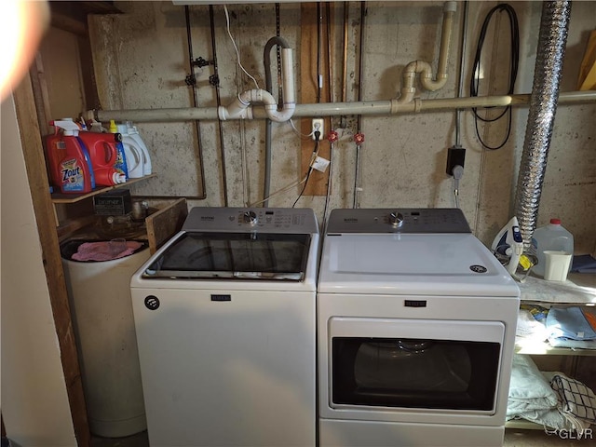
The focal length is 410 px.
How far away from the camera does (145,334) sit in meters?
1.47

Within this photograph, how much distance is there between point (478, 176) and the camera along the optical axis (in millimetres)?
2047

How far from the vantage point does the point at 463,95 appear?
1954 millimetres

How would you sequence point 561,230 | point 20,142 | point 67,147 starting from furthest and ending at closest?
point 561,230 → point 67,147 → point 20,142

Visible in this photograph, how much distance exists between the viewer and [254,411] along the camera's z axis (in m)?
1.53

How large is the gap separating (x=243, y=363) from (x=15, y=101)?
1162 mm

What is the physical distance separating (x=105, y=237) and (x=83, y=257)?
0.68 ft

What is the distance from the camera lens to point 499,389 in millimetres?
1443

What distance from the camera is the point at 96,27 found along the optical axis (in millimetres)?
2016

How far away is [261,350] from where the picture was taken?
4.75 ft

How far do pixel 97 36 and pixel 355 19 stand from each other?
127 cm

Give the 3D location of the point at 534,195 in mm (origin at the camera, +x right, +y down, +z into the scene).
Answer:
(1048, -126, 1812)

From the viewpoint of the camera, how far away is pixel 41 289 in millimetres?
1482

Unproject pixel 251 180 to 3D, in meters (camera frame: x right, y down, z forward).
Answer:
(-0.24, -0.23, 2.15)

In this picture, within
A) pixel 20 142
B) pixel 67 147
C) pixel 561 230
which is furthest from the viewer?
pixel 561 230

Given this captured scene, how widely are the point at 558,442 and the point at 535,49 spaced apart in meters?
1.78

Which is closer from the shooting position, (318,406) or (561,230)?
(318,406)

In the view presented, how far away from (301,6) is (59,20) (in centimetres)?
110

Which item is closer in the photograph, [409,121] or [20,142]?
[20,142]

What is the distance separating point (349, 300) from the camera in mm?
1371

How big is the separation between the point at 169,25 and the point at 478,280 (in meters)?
1.81

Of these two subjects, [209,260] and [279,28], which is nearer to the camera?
[209,260]

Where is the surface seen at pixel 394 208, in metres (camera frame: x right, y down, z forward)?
(0.49, -0.08, 2.08)
